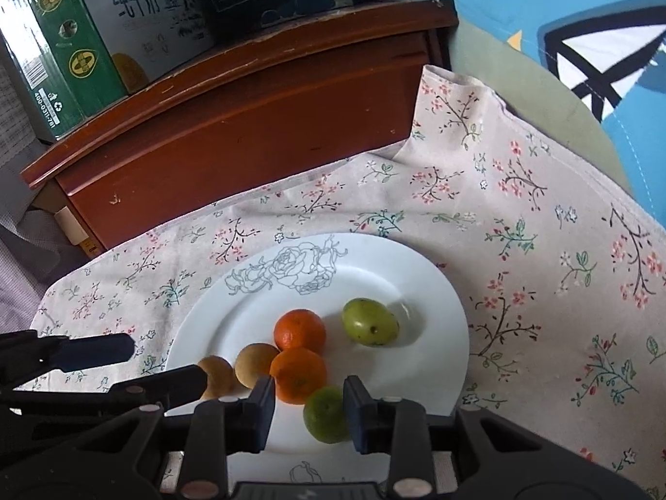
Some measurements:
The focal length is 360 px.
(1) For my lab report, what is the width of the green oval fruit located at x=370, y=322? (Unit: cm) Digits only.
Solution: 3.3
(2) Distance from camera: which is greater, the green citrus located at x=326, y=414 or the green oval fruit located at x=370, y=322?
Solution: green oval fruit
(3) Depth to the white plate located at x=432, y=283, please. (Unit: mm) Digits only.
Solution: 227
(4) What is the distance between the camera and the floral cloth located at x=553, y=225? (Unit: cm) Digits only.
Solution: 20.0
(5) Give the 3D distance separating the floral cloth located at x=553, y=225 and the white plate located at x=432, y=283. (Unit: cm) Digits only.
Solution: 9.8
